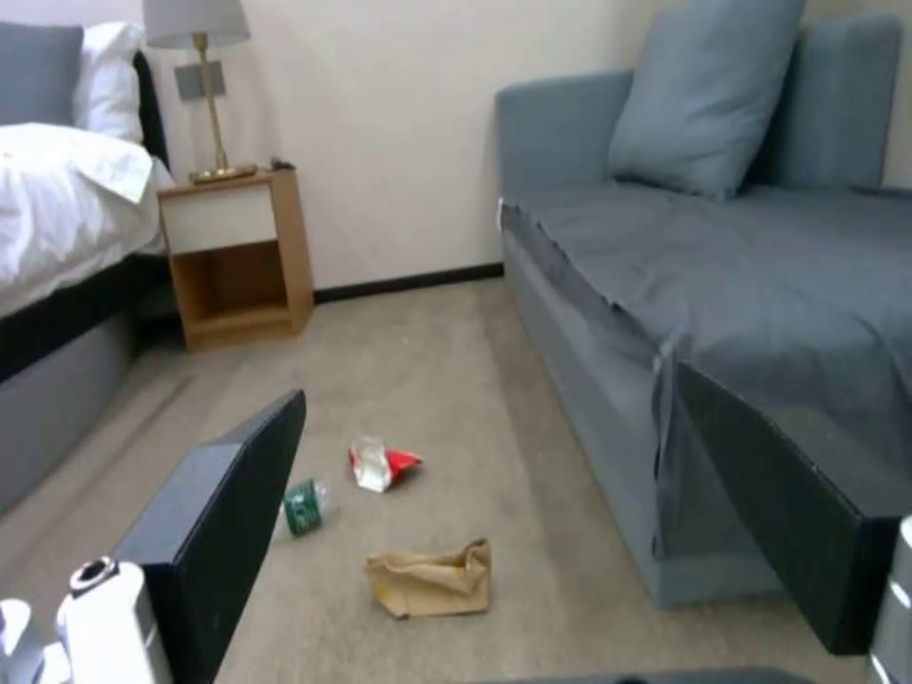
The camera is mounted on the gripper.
Seen from the camera, the red-and-white packet lies at a depth of 0.916 meters.
In this image, the depth of the crumpled brown paper bag is roughly 0.661 meters.
The vector from the red-and-white packet to the crumpled brown paper bag has a length of 0.288 meters.
Measured along its longest side, the crumpled brown paper bag is about 0.177 meters.
